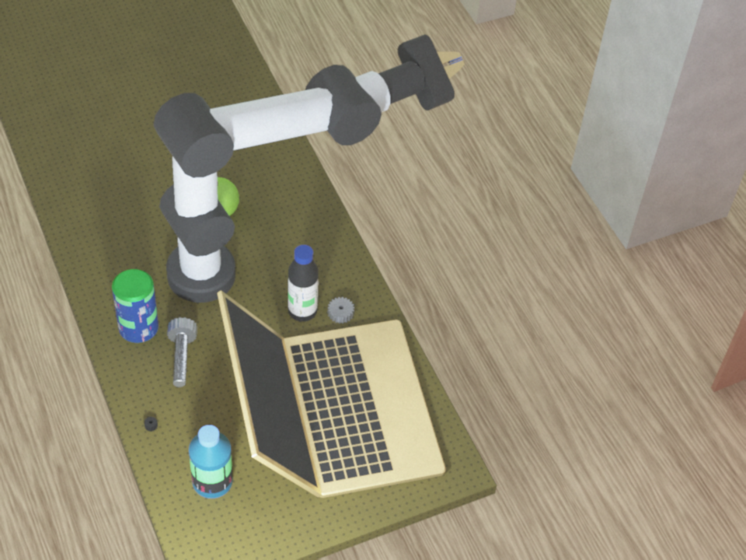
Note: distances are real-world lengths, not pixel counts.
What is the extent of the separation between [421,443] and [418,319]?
1.34 metres

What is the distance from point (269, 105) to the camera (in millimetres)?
2146

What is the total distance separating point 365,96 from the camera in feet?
7.17

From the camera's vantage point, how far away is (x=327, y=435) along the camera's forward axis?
7.218 ft

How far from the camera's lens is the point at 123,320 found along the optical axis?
2.26 meters

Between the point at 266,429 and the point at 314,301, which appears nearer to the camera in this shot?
the point at 266,429

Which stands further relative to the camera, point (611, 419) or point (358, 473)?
point (611, 419)

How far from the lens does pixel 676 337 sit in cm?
353.5

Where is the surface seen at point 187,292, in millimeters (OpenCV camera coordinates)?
(-312, 20, 2338)

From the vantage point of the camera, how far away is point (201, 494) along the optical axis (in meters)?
2.13

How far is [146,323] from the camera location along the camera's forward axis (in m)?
2.27

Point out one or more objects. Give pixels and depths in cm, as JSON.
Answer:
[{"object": "bottle", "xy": [303, 285], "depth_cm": 226.8}, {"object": "laptop", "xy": [332, 404], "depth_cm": 223.5}]

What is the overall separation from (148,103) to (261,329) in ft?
2.06

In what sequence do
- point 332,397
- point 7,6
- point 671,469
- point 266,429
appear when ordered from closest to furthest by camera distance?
point 266,429 → point 332,397 → point 7,6 → point 671,469

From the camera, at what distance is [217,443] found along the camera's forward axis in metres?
2.06

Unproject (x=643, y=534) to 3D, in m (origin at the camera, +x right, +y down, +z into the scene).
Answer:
(0.620, 0.584, 3.187)

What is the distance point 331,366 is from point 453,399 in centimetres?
114.7

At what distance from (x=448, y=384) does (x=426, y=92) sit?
1261mm
